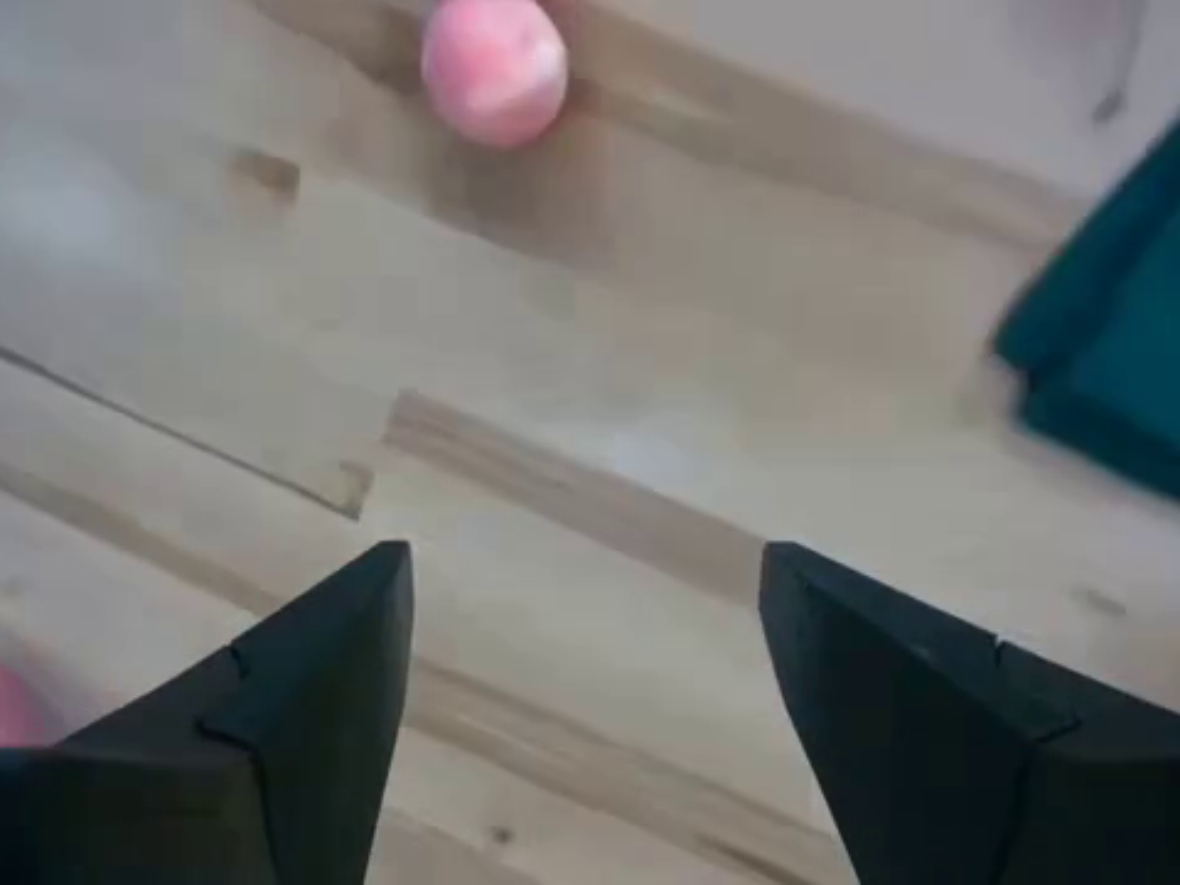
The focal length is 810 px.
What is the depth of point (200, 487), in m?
0.240
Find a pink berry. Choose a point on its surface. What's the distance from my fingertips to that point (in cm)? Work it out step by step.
Where the fingertips would meet: pixel (613, 577), depth: about 10.9 cm
Pink berry: pixel (495, 57), depth: about 16.7 cm
Ahead = object depth - fingertip depth = 16.7 - 10.9 = 5.8 cm
Right of the fingertips: about -1.9 cm
Down from the fingertips: about -9.8 cm
Total distance = sqrt(ahead^2 + right^2 + down^2) = sqrt(5.8^2 + (-1.9)^2 + (-9.8)^2) = 11.5 cm
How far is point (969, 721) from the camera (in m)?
0.067
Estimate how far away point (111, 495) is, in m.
0.248
